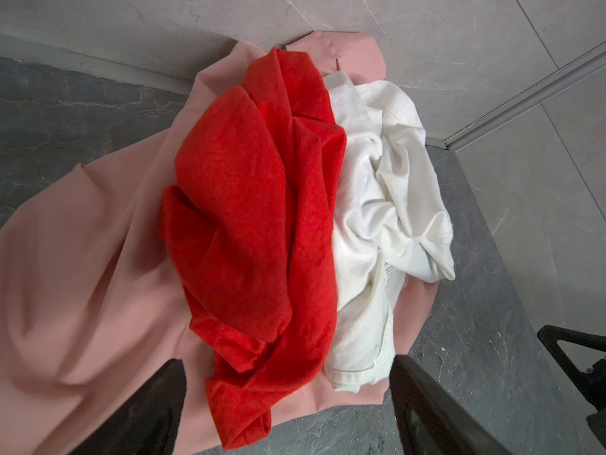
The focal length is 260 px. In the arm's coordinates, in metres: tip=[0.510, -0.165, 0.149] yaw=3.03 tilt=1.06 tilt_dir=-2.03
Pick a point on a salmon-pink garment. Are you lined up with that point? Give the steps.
Salmon-pink garment: at (62, 321)
Going straight down, the gripper lands at: (208, 379)
Error right in the picture ≈ -0.081 m
Error up in the picture ≈ 0.026 m
Picture right, in the arm's axes = (cos(yaw), sin(yaw)) = (cos(3.03), sin(3.03)) = (-0.994, 0.111)
Picture up, in the arm's axes = (-sin(yaw), cos(yaw)) = (-0.111, -0.994)
Move = error right × picture right + error up × picture up = -0.081 × (-0.994, 0.111) + 0.026 × (-0.111, -0.994) = (0.078, -0.035) m
Goal = tip + move = (0.510, -0.165) + (0.078, -0.035) = (0.588, -0.200) m
Length of the move = √(0.078² + (-0.035)²) = 0.085 m
Lined up (within 0.02 m)? 0.085 ≥ 0.02, so no
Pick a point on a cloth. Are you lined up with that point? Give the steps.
Cloth: at (249, 204)
Going straight down, the gripper lands at: (208, 379)
Error right in the picture ≈ -0.017 m, after correcting for the viewing angle (in raw pixels, the point is right of the landing spot)
Error up in the picture ≈ 0.067 m
Picture right, in the arm's axes = (cos(yaw), sin(yaw)) = (cos(3.03), sin(3.03)) = (-0.994, 0.111)
Picture up, in the arm's axes = (-sin(yaw), cos(yaw)) = (-0.111, -0.994)
Move = error right × picture right + error up × picture up = -0.017 × (-0.994, 0.111) + 0.067 × (-0.111, -0.994) = (0.009, -0.068) m
Goal = tip + move = (0.510, -0.165) + (0.009, -0.068) = (0.519, -0.233) m
Length of the move = √(0.009² + (-0.068)²) = 0.069 m
Lined up (within 0.02 m)? 0.069 ≥ 0.02, so no
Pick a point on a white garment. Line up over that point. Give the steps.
White garment: at (394, 228)
Going straight down, the gripper lands at: (208, 379)
Error right in the picture ≈ 0.119 m
Error up in the picture ≈ 0.102 m
Picture right, in the arm's axes = (cos(yaw), sin(yaw)) = (cos(3.03), sin(3.03)) = (-0.994, 0.111)
Picture up, in the arm's axes = (-sin(yaw), cos(yaw)) = (-0.111, -0.994)
Move = error right × picture right + error up × picture up = 0.119 × (-0.994, 0.111) + 0.102 × (-0.111, -0.994) = (-0.130, -0.088) m
Goal = tip + move = (0.510, -0.165) + (-0.130, -0.088) = (0.380, -0.253) m
Length of the move = √((-0.130)² + (-0.088)²) = 0.157 m
Lined up already (within 0.02 m)? 0.157 ≥ 0.02, so no
